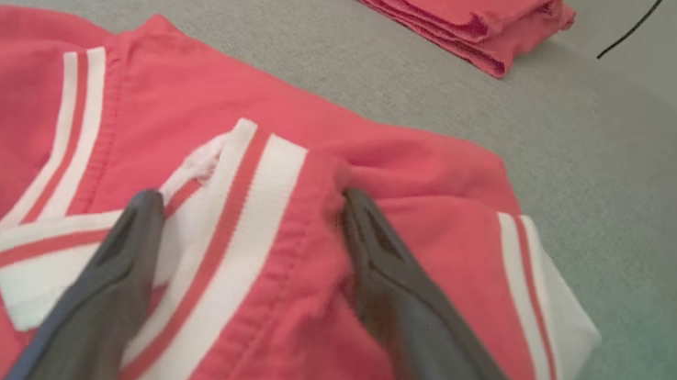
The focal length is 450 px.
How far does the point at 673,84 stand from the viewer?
2.833ft

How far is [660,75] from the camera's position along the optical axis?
2.861 feet

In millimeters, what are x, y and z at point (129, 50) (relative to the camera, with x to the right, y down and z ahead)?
(-72, -48, 143)

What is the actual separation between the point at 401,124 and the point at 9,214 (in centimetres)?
19.3

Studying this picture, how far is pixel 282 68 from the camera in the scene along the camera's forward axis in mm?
246

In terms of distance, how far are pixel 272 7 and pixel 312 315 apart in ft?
0.851

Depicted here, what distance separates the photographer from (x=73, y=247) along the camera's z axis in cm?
9.7

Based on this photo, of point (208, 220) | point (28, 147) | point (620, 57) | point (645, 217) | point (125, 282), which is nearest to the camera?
point (125, 282)

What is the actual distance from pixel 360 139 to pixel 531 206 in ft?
0.505

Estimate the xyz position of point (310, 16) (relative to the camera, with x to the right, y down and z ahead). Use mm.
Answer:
(-19, -119, 305)

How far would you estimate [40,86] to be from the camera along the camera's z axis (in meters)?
0.130

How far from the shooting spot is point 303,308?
0.294 ft

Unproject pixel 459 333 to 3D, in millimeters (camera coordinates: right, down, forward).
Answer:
(18, 22, 74)

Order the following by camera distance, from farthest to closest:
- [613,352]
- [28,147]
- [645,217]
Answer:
[645,217] > [613,352] > [28,147]

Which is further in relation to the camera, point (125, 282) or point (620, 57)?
point (620, 57)

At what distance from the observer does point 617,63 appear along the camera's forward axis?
2.981 ft

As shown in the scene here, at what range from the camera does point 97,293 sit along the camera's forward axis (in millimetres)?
71

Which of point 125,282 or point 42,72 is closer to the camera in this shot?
point 125,282

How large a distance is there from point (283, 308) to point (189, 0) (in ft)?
0.814

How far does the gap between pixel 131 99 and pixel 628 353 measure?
22.7 centimetres

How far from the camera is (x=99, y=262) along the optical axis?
0.252 ft

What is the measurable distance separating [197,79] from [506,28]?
0.277 m

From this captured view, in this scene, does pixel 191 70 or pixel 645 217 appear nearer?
pixel 191 70
